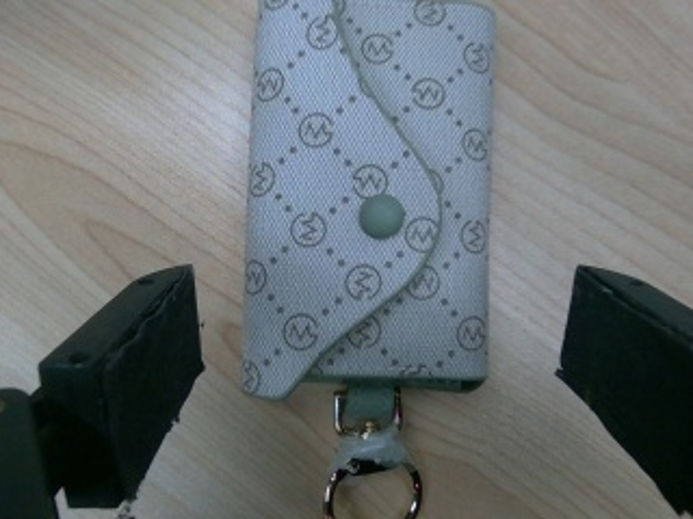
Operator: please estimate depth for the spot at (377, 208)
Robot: About 4.4 inches.
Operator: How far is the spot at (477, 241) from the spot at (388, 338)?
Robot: About 1.4 inches.
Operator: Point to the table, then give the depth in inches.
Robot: (46, 163), 5.3 inches
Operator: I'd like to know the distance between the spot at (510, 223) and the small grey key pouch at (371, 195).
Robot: About 2.0 inches.
